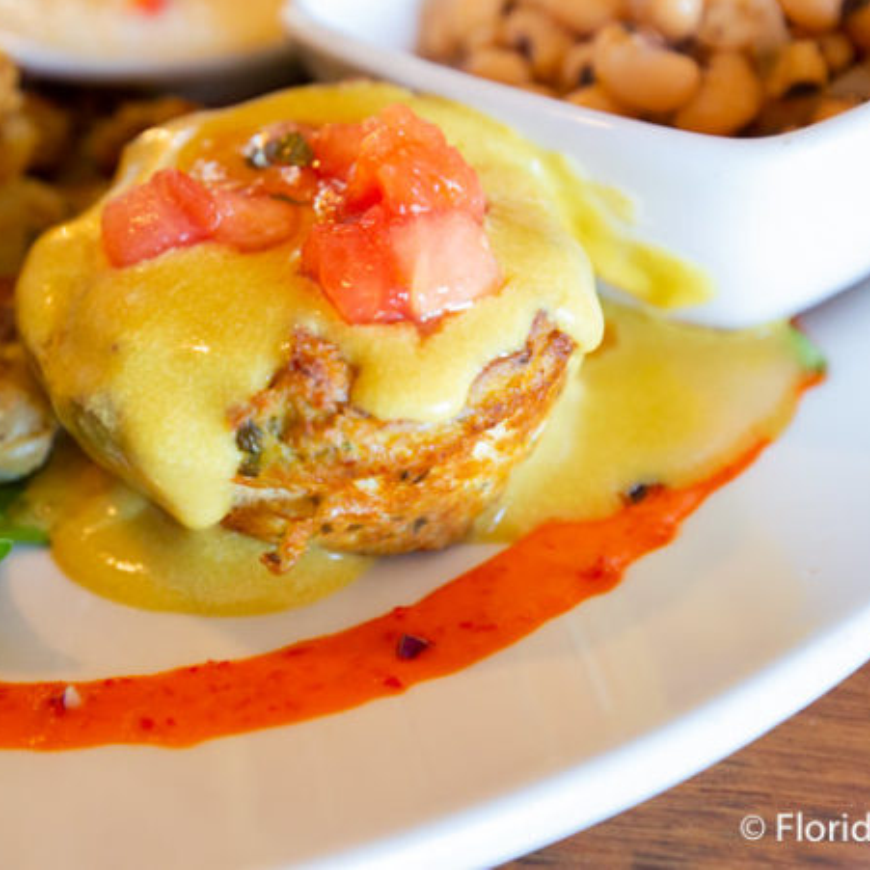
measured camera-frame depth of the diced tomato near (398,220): 8.8 inches
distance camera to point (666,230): 9.7 inches
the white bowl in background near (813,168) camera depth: 9.3 inches
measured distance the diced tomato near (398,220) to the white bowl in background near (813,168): 2.3 inches
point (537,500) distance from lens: 9.4 inches
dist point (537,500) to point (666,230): 1.6 inches
